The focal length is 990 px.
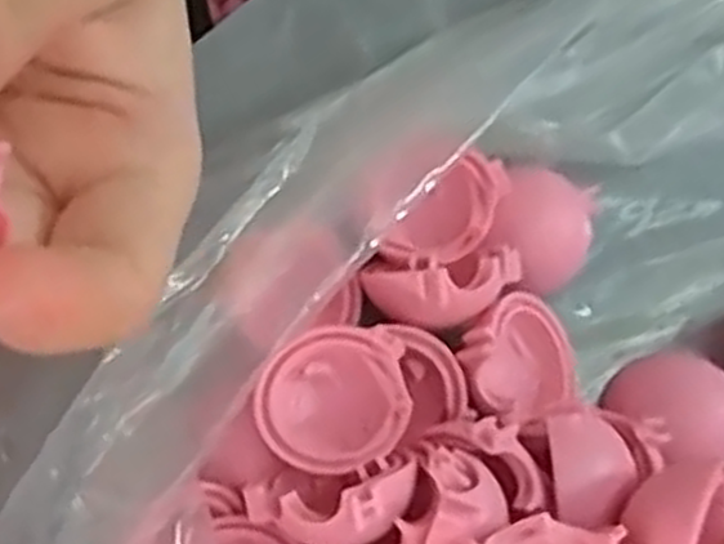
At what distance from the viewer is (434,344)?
0.675ft

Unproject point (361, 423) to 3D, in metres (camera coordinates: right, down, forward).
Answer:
(0.000, 0.030, 0.196)

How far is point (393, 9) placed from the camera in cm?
25.1

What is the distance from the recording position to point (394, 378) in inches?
7.71

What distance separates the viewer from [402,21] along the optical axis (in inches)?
9.88

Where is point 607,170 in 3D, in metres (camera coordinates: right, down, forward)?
(0.052, -0.021, 0.235)

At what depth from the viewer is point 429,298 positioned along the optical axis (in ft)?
0.65

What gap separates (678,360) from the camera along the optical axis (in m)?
0.23

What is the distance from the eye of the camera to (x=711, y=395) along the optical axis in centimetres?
22.5

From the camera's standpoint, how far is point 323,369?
7.71 inches

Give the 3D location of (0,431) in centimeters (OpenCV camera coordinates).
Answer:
(-7.8, 3.4, 20.2)

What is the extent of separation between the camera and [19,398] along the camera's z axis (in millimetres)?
204
